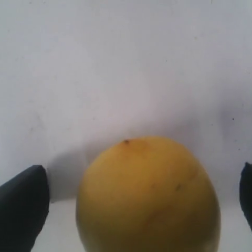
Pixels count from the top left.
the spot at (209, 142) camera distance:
15cm
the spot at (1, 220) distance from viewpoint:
9cm
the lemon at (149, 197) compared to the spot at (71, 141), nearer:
the lemon at (149, 197)
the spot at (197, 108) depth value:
14cm
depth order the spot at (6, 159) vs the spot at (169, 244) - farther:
the spot at (6, 159)
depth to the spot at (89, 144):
13cm
